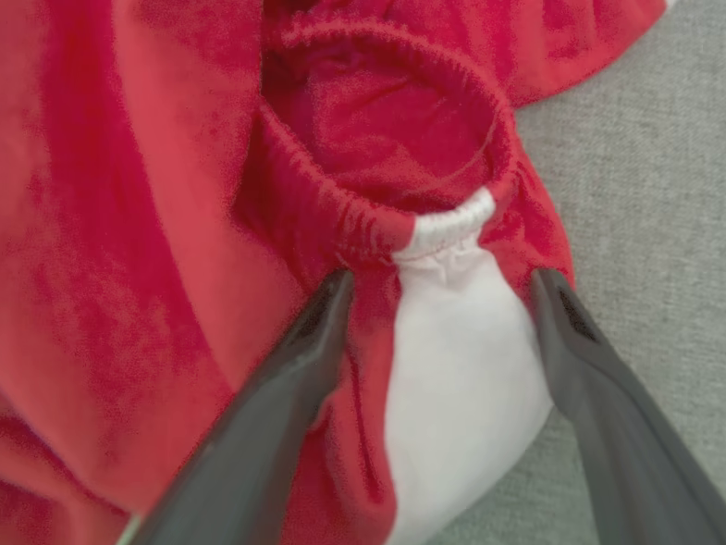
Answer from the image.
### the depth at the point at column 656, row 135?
Roughly 107 mm.

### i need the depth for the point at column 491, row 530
About 99 mm.

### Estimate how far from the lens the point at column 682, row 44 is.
Depth: 111 mm.

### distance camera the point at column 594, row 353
The camera is 74 mm from the point at column 594, row 353.

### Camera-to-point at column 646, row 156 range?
106 mm, roughly.

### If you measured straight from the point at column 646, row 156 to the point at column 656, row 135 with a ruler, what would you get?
Around 7 mm, point to point.

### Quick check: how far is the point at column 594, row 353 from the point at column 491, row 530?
50 mm or so.

